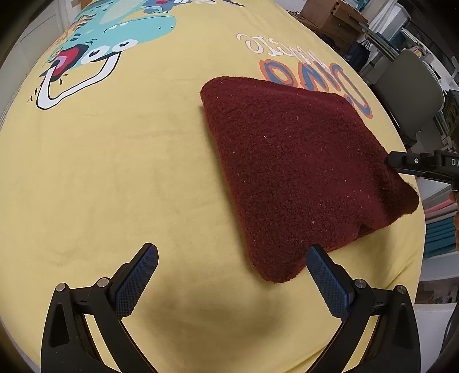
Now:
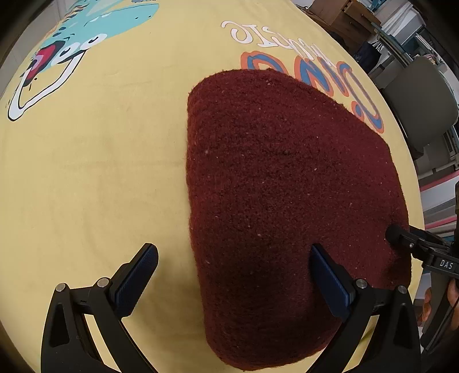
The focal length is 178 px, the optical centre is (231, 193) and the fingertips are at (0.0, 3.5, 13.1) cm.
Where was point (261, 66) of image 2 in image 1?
[275, 71]
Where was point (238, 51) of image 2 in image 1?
[256, 59]
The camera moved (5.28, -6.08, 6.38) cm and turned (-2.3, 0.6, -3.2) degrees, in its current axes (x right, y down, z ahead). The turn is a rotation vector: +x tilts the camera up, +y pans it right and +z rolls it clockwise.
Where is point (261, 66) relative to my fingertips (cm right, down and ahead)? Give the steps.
Match in image 1: (275, 71)
Lens distortion: too large to triangulate
Depth by eye ≈ 21.0 cm
Right of the camera ≈ 4.5 cm
Down from the camera ≈ -18.8 cm
From the fingertips = (right, down, depth) − fingertips = (4.5, -18.8, 21.0) − (0.0, 3.5, 13.1) = (4.5, -22.3, 7.9) cm
Between the fingers? no
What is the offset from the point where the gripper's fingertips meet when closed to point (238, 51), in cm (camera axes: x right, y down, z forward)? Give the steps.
Match in image 1: (256, 59)
Lens distortion: too large to triangulate
Depth by eye ≈ 21.1 cm
Right of the camera ≈ 1.2 cm
Down from the camera ≈ -22.2 cm
From the fingertips = (right, down, depth) − fingertips = (1.2, -22.2, 21.1) − (0.0, 3.5, 13.1) = (1.2, -25.7, 8.0) cm
Between the fingers? no
